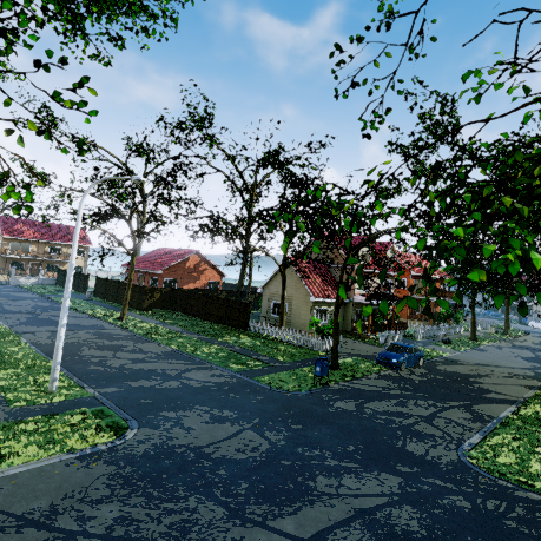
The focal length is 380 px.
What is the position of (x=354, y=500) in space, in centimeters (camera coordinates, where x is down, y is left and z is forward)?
(572, -214, 1011)

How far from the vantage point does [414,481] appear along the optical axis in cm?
1126

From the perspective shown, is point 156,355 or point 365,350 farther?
point 365,350

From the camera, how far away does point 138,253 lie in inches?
2785

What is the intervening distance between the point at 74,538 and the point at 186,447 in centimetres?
422

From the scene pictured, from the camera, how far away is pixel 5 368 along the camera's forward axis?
17.4 meters

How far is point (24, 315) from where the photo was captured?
1238 inches

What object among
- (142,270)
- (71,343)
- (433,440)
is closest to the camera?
(433,440)

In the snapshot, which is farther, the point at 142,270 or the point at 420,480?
the point at 142,270

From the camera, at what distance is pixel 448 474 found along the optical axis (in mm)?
11830

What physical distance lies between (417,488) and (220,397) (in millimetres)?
8391

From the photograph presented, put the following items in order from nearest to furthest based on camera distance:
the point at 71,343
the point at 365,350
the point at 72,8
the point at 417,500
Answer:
1. the point at 417,500
2. the point at 72,8
3. the point at 71,343
4. the point at 365,350

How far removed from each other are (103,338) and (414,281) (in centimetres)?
3768

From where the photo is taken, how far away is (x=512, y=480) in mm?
11791

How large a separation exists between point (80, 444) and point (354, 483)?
7833 millimetres

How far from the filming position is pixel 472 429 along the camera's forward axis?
15.6 m

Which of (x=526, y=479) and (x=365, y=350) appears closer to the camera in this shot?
(x=526, y=479)

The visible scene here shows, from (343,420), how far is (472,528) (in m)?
6.26

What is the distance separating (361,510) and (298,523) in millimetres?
1697

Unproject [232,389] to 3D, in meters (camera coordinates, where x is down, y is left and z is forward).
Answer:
(5.29, 1.66, 17.82)

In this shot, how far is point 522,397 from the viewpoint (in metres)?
21.0

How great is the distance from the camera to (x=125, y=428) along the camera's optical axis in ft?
42.6

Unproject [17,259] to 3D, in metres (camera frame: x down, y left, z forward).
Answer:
(-2.00, 40.48, 62.06)
